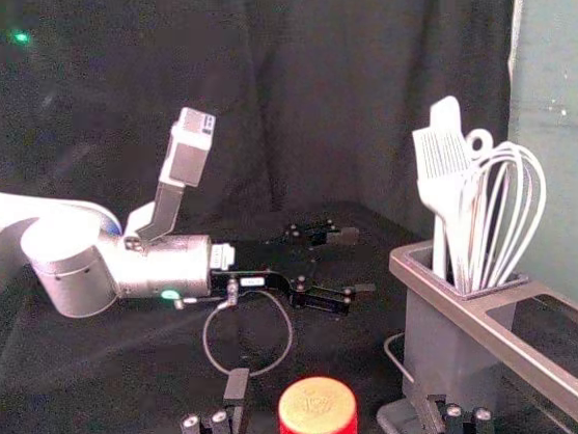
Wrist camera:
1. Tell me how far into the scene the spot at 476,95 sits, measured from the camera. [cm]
Roughly 79.0 cm.
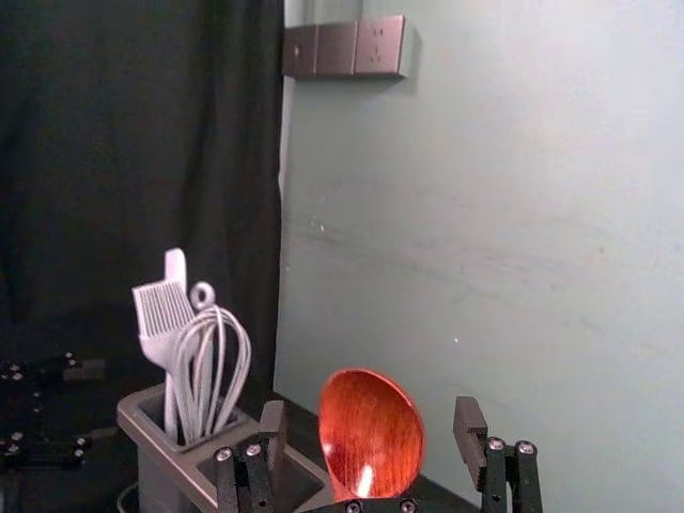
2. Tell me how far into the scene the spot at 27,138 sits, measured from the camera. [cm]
Roughly 62.7 cm.
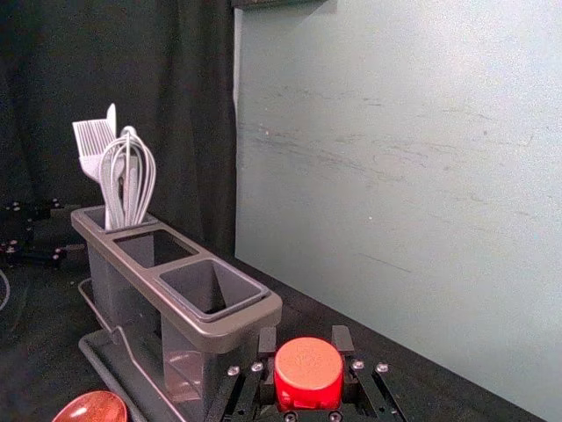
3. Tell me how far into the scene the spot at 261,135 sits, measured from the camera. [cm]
Roughly 91.8 cm.
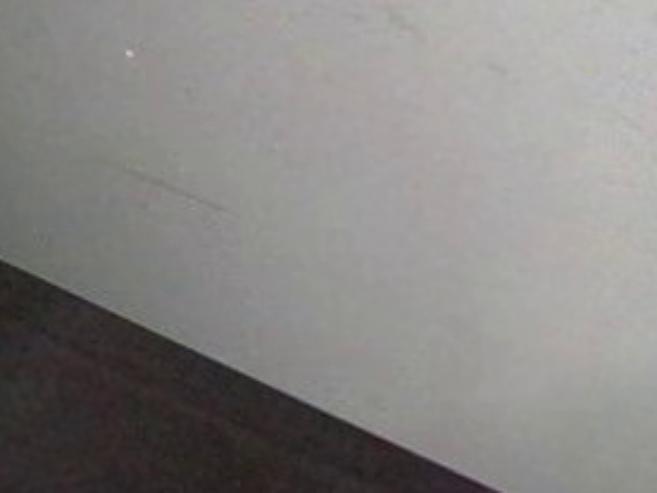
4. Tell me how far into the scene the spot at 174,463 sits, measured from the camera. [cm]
Roughly 36.2 cm.
